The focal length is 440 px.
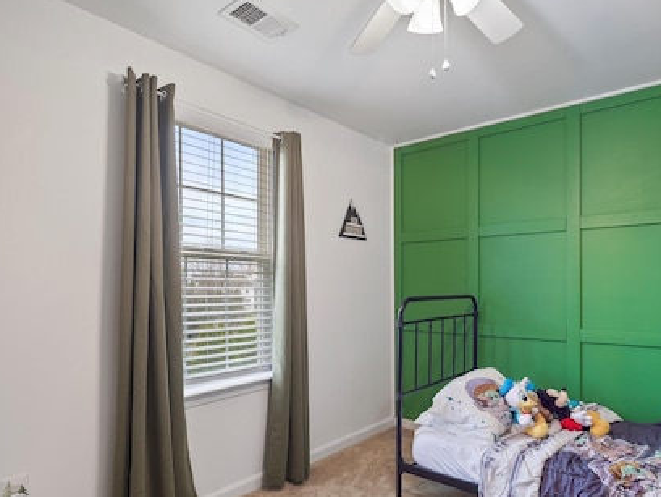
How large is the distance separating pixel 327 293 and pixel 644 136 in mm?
2205

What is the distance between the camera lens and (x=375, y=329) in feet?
11.5

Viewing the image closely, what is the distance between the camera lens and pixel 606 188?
2.72 meters

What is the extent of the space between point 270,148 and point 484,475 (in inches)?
86.0

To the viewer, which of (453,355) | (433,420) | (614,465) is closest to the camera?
(614,465)

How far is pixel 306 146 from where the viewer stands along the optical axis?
304cm

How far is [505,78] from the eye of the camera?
260 centimetres

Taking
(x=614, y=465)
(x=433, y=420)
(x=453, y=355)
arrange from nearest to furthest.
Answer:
1. (x=614, y=465)
2. (x=433, y=420)
3. (x=453, y=355)

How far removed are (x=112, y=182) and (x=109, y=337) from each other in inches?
27.8

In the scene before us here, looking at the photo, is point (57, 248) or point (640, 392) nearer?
point (57, 248)

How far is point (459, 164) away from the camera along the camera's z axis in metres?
3.40

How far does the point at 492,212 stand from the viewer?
318cm

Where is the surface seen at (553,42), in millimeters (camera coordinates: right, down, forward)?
(1110, -999, 2223)

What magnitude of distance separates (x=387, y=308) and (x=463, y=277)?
2.32 feet

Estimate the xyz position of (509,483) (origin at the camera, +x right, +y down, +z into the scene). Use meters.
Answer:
(0.85, 1.11, 1.92)

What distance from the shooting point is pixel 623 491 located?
167cm

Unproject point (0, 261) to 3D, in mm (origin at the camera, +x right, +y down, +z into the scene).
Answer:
(-1261, 63, 1764)

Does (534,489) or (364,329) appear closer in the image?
(534,489)

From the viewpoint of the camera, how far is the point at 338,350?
3.15 m

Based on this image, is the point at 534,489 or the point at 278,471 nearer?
the point at 534,489

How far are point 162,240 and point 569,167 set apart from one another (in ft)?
8.25

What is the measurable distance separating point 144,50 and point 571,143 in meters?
2.55

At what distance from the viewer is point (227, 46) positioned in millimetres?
2317
